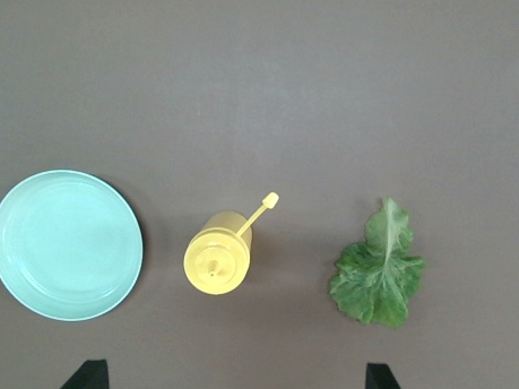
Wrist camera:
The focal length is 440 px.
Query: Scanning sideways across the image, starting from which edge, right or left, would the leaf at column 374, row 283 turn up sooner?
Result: right
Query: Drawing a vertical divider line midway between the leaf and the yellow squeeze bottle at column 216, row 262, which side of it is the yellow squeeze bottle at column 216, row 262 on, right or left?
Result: left
